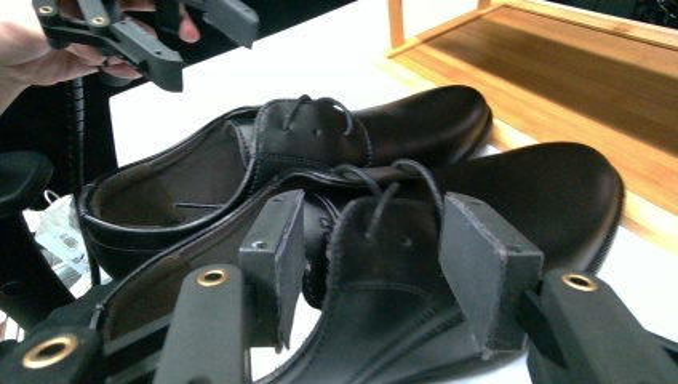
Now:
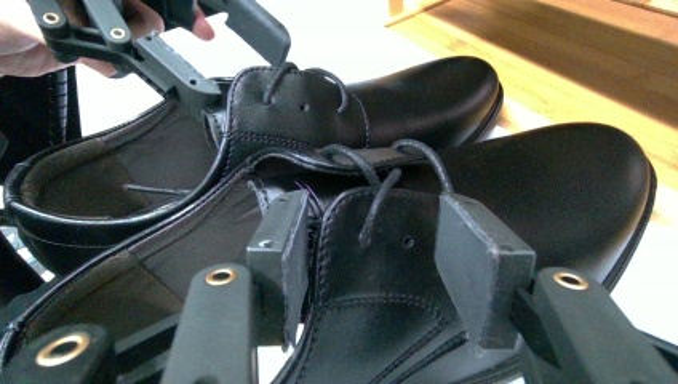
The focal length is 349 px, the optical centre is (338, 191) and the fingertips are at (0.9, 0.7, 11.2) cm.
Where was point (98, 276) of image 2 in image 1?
[156, 272]
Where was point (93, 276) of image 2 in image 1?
[152, 272]
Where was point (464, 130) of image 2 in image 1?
[456, 150]
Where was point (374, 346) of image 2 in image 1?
[379, 324]
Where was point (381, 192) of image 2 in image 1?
[383, 200]
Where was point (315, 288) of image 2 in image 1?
[331, 275]
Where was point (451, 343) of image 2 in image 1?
[443, 326]
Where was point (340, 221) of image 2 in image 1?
[351, 223]
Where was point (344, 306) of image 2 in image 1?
[354, 290]
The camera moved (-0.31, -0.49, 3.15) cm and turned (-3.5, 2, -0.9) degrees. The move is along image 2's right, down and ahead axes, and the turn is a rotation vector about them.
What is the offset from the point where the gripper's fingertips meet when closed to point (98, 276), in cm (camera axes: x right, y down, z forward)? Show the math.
In image 1: (156, 272)
Lens distortion: small
Corrected for the turn = (156, 272) rotated by (3.5, -2, 0.9) degrees = (141, 248)
Shift in x = 141 - 98 = 43 px
Pixels from centre = 141 - 338 = -197 px
Depth = (focal length × move right - pixels from centre × move ahead) / shift = (349 × (-0.31) - (-197) × 3.15) / 43 = (-108.19 - (-620.55)) / 43 = 512.36 / 43 = 11.9 cm
Right of the camera = (x - centre x) × depth / focal length = (98 - 338) × 11.9 / 349 = -8.2 cm
Down from the camera = (y - centre y) × depth / focal length = (276 - 191) × 11.9 / 349 = 2.9 cm
From the fingertips = (right, down, depth) - fingertips = (-8.2, 2.9, 11.9) - (0.9, 0.7, 11.2) = (-9.1, 2.2, 0.7) cm
Between the fingers? no
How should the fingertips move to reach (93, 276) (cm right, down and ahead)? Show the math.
In image 1: (152, 272)
Lens distortion: small
Corrected for the turn = (152, 272) rotated by (3.5, -2, 0.9) degrees = (137, 248)
Shift in x = 137 - 93 = 44 px
Pixels from centre = 137 - 338 = -201 px
Depth = (focal length × move right - pixels from centre × move ahead) / shift = (349 × (-0.31) - (-201) × 3.15) / 44 = (-108.19 - (-633.15)) / 44 = 524.96 / 44 = 11.9 cm
Right of the camera = (x - centre x) × depth / focal length = (93 - 338) × 11.9 / 349 = -8.4 cm
Down from the camera = (y - centre y) × depth / focal length = (276 - 191) × 11.9 / 349 = 2.9 cm
From the fingertips = (right, down, depth) - fingertips = (-8.4, 2.9, 11.9) - (0.9, 0.7, 11.2) = (-9.3, 2.2, 0.7) cm
Between the fingers? no
